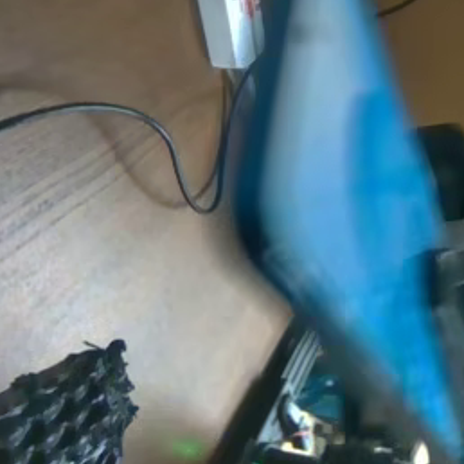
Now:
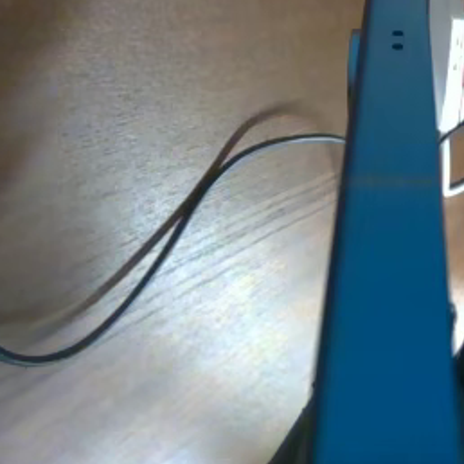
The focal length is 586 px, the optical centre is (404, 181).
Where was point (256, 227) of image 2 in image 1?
[13, 230]
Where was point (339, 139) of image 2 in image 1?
[103, 106]
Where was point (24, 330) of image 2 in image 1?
out of view
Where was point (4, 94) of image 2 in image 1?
out of view
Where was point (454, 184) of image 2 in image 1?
hidden
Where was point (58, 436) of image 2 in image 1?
out of view
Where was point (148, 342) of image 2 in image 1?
out of view
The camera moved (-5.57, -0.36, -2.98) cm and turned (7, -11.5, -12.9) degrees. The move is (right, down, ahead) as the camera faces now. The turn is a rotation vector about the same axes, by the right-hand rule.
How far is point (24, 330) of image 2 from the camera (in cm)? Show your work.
Match in image 1: out of view, so can't triangulate
Depth by eye ≈ 25.6 cm
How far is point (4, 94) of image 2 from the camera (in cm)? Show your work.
Match in image 1: out of view, so can't triangulate
Depth by eye ≈ 22.4 cm
